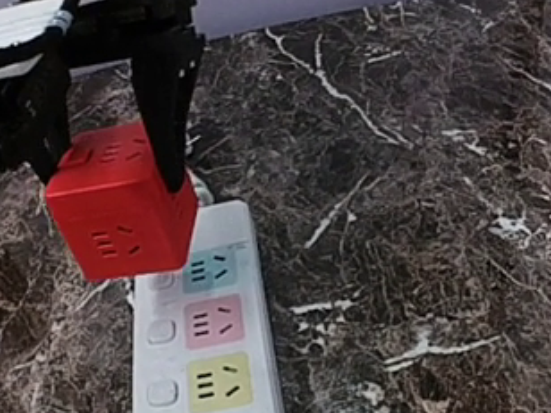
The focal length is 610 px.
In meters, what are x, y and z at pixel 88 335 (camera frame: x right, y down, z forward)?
(-0.126, 0.084, 0.392)

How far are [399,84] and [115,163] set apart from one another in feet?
1.113

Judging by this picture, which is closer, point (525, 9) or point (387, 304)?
point (387, 304)

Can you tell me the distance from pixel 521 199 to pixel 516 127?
92 millimetres

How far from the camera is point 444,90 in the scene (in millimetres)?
543

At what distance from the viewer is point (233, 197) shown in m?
0.472

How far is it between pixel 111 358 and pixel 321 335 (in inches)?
5.26

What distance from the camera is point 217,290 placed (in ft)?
1.186

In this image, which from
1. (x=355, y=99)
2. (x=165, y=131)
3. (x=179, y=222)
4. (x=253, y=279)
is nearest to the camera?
(x=165, y=131)

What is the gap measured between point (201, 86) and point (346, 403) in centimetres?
38.5

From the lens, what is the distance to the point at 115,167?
292 mm

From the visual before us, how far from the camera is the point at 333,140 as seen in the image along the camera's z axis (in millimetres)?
507

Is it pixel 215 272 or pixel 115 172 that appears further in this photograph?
pixel 215 272

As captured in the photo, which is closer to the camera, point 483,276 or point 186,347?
point 186,347

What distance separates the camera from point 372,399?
0.322 m

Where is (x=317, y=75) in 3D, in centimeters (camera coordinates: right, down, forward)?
(4.0, -12.8, 59.3)

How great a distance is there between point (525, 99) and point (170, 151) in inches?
14.06

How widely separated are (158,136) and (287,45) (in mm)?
400

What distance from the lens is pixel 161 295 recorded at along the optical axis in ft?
1.199

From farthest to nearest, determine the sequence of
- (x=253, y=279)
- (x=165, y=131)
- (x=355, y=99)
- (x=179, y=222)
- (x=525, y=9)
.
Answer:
(x=525, y=9)
(x=355, y=99)
(x=253, y=279)
(x=179, y=222)
(x=165, y=131)

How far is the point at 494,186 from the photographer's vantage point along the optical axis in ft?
1.423

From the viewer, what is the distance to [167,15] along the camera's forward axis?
0.254 metres

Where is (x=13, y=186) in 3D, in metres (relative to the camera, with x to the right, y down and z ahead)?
(-0.245, -0.021, 0.540)
